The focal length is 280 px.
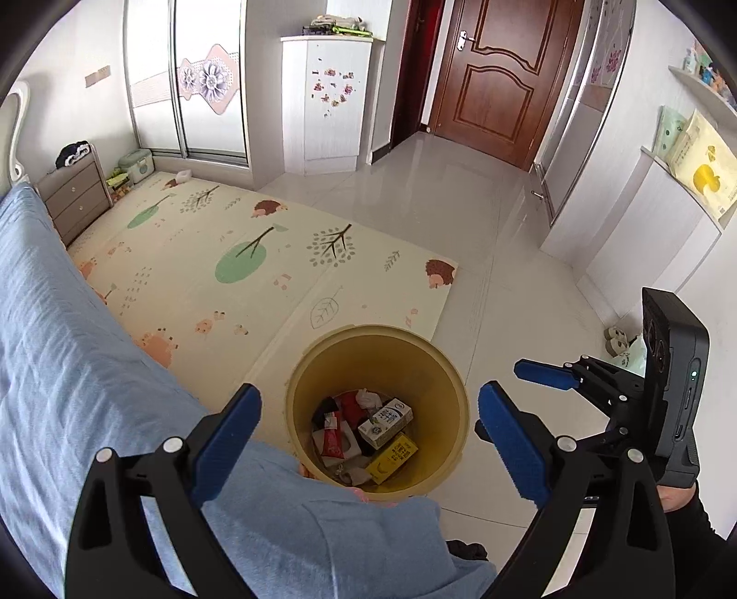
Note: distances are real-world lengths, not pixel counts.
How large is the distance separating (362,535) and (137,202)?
1.773 metres

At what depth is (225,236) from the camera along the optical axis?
0.970 metres

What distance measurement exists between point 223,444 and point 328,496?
0.137 m

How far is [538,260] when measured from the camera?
1.143m

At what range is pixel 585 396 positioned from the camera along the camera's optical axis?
16.5 centimetres

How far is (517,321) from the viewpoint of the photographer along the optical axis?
900mm

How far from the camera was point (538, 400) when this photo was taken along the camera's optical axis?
72.4cm

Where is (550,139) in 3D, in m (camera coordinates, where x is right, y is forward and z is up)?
(1.394, 1.567, 1.312)

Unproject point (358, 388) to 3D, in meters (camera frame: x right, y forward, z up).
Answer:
(-0.027, 0.644, -0.184)

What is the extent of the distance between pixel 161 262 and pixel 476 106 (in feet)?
7.508

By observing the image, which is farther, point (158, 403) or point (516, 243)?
point (516, 243)

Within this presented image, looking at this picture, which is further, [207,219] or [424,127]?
[424,127]

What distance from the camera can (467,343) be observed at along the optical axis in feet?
2.693

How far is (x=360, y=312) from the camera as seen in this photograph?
2.735ft

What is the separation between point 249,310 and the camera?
2.582 ft

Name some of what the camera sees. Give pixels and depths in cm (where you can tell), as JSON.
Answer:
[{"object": "bed", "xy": [69, 345]}, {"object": "red wrapper", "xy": [333, 440], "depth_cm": 55.7}, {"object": "yellow box", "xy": [396, 456], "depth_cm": 56.3}, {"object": "yellow bin", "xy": [433, 368], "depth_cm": 48.4}, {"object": "white carton", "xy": [387, 421], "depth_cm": 58.8}]

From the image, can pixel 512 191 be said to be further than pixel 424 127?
No

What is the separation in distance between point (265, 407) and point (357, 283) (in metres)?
0.472
